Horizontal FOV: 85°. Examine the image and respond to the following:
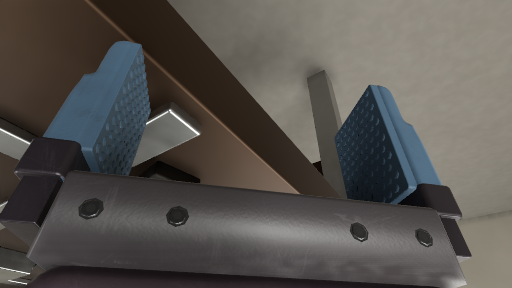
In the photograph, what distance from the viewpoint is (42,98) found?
0.471 ft

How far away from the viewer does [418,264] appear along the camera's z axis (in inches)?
2.60

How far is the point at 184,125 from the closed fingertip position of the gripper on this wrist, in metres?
0.04

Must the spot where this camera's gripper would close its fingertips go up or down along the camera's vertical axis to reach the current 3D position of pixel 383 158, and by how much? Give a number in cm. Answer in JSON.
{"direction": "down", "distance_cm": 2.7}

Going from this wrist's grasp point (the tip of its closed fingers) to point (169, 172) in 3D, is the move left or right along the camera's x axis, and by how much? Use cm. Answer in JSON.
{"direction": "left", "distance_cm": 5.6}

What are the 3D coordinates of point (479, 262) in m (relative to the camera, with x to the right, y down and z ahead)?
(1.667, 0.884, 2.089)

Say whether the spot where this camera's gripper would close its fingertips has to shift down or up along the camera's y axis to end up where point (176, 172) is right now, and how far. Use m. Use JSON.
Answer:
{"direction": "down", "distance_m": 0.040}

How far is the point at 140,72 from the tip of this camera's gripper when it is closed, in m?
0.05

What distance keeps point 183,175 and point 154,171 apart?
0.02m

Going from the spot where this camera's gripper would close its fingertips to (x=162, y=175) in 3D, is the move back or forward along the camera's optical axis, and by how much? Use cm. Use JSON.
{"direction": "forward", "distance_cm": 5.1}

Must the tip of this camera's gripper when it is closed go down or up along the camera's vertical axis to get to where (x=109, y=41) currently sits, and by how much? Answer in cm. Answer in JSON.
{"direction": "up", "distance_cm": 2.2}

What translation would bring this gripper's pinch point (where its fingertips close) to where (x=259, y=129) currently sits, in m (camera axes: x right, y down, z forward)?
(0.003, 0.011, 0.066)

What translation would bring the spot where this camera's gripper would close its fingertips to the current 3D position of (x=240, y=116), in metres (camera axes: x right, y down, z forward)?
(-0.009, 0.004, 0.049)

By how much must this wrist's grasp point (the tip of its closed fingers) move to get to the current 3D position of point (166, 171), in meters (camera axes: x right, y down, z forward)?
(-0.058, 0.039, 0.054)

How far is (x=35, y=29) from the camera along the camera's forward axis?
0.11 m

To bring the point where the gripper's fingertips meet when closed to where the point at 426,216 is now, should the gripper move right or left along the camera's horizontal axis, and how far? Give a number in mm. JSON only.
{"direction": "right", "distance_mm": 47}

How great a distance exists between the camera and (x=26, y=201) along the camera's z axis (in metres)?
0.06

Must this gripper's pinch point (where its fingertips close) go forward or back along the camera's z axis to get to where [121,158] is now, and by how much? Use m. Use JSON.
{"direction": "back", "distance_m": 0.028}
